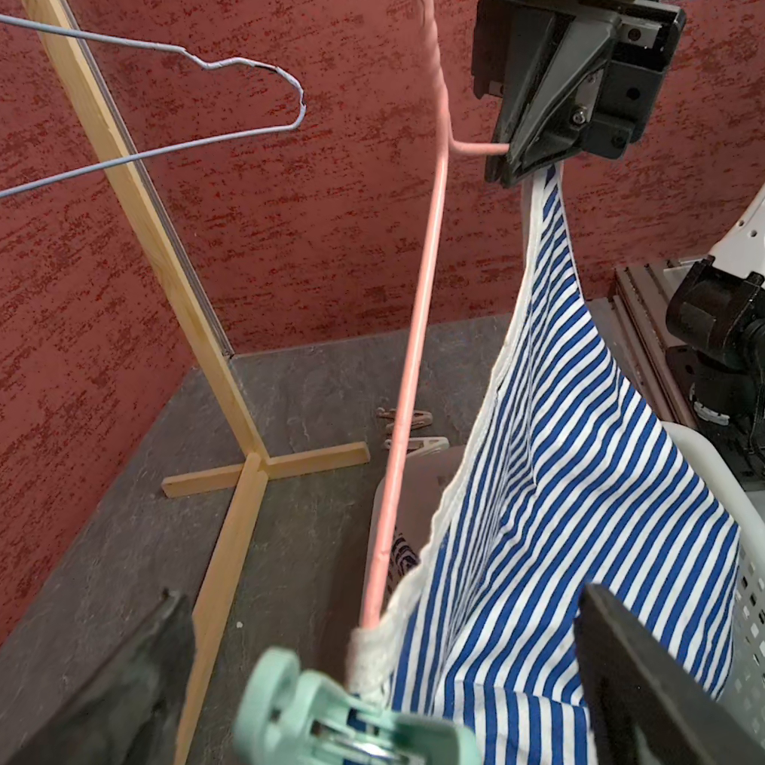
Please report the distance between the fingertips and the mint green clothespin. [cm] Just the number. 1.9
